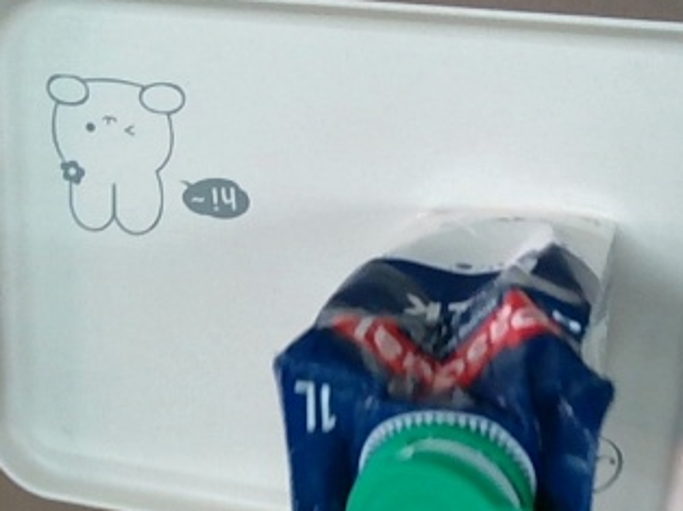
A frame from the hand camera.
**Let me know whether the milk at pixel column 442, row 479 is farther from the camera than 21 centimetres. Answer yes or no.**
No

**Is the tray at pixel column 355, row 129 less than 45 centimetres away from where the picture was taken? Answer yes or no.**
Yes

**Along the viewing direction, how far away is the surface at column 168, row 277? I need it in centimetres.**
Roughly 36.0 centimetres

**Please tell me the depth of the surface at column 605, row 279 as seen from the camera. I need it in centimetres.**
Roughly 29.6 centimetres

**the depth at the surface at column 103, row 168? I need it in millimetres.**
Roughly 358 millimetres

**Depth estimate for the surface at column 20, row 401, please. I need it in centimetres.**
Roughly 39.0 centimetres

